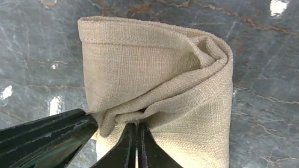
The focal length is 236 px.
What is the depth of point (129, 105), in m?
0.126
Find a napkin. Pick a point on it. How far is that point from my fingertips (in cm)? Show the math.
Where the fingertips would meet: pixel (137, 128), depth ≈ 14.9 cm
Napkin: pixel (160, 83), depth ≈ 12.2 cm
Forward = object depth − fingertip depth = 12.2 − 14.9 = -2.7 cm
Right of the fingertips ≈ 1.2 cm
Down from the fingertips ≈ -2.7 cm
Distance = √(forward² + right² + down²) = √((-2.7)² + 1.2² + (-2.7)²) = 4.0 cm
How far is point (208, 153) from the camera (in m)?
0.143
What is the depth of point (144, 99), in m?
0.123
